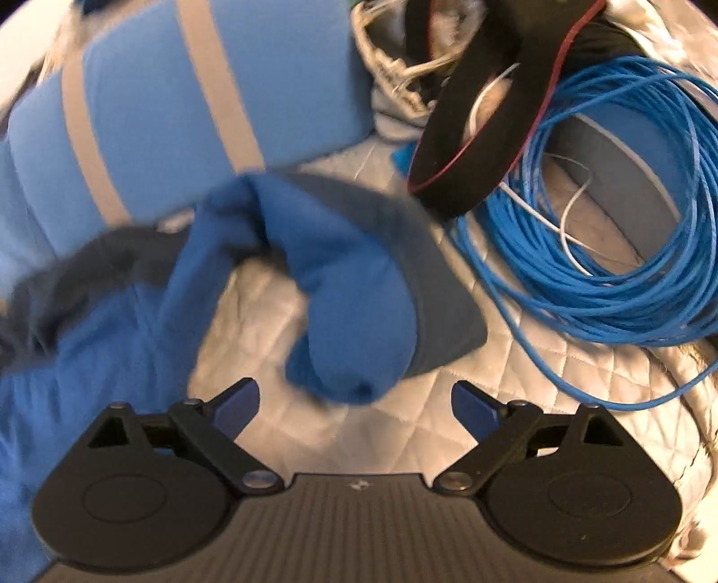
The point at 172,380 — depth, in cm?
20.8
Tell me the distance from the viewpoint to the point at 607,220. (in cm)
28.0
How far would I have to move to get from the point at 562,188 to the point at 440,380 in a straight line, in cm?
26.5
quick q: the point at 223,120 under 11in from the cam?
no
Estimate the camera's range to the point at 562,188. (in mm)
308
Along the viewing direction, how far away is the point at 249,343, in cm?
26.4
